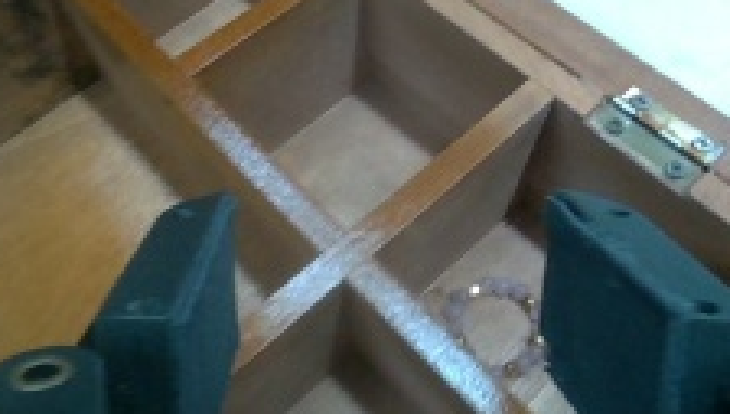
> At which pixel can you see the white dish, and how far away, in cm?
Not visible
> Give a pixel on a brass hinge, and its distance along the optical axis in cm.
(656,135), 15.5 centimeters
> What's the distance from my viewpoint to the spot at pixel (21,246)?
Roughly 20.2 centimeters
